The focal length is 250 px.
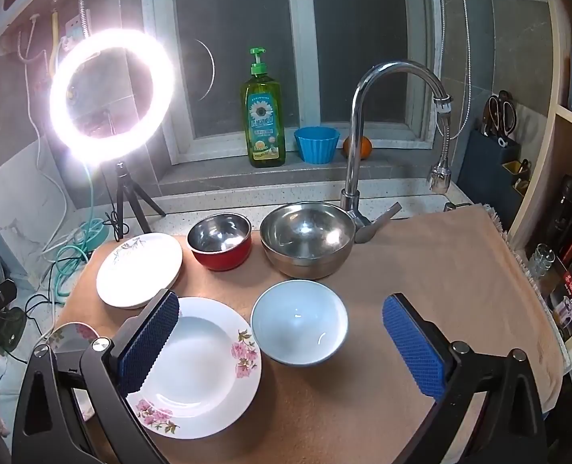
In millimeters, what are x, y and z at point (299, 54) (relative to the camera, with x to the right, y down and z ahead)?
(37, -431, 489)

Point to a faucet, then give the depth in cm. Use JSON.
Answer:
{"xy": [358, 129], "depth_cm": 35.2}

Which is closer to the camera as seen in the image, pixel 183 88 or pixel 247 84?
pixel 247 84

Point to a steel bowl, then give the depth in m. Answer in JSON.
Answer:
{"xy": [306, 239], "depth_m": 0.404}

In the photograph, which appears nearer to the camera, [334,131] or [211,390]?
[211,390]

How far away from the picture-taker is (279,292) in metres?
0.30

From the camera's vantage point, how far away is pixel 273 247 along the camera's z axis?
376 mm

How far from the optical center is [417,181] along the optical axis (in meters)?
0.58

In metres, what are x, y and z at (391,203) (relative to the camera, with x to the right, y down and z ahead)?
(0.265, -0.068, 0.578)

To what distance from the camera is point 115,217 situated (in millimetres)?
466

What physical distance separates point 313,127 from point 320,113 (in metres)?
0.04

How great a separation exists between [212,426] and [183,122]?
66.8 cm

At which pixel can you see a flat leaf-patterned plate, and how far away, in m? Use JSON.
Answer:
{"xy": [140, 270], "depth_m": 0.401}

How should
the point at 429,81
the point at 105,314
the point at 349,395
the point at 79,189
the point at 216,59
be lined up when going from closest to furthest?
the point at 349,395
the point at 429,81
the point at 105,314
the point at 216,59
the point at 79,189

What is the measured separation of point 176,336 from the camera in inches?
11.89

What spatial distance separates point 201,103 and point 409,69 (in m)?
0.51

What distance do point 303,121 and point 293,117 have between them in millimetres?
30

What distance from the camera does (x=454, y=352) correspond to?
6.3cm

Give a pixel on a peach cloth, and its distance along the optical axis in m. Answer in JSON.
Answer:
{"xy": [418, 257], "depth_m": 0.389}

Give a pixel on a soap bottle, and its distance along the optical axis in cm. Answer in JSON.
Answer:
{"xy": [264, 117], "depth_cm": 49.0}

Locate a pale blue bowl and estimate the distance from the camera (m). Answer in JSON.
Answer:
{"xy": [300, 322], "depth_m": 0.299}

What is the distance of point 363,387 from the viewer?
0.801 ft

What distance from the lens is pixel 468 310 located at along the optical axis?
11.68 inches
